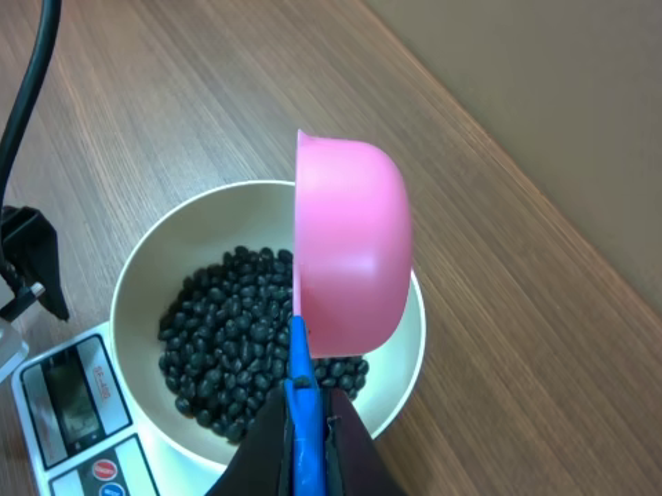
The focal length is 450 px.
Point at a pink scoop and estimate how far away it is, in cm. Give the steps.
Pixel: (352, 239)
Endpoints: (295, 244), (411, 244)
Size in pixels = 411 − 295 = 116 px
Physical size ≈ 3.2 cm
Depth = focal length × physical size ÷ size in pixels = 450 × 3.2 ÷ 116 = 12.4 cm
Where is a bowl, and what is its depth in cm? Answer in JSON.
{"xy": [239, 214], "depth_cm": 29.3}
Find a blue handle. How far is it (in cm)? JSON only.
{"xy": [316, 470], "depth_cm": 7.0}
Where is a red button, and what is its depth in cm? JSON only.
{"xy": [104, 466], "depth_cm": 26.5}
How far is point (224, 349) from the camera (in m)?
0.269
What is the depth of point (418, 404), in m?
0.324
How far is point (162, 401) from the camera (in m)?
0.245
